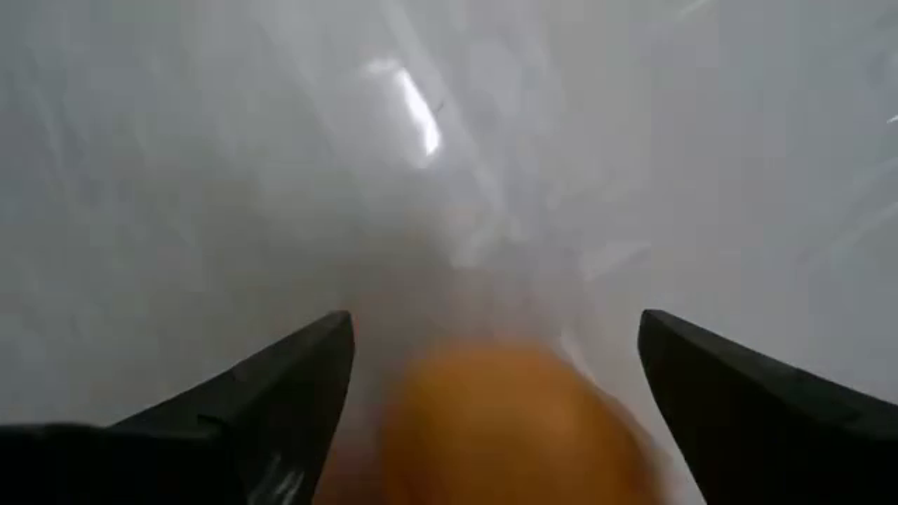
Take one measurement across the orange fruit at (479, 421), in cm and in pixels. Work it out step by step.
True span ≈ 9.0 cm
Opposite edges: (383, 421), (634, 421)
Apparent span = 634 − 383 = 251 px
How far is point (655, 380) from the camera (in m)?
0.098
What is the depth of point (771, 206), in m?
0.168
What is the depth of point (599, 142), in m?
0.155
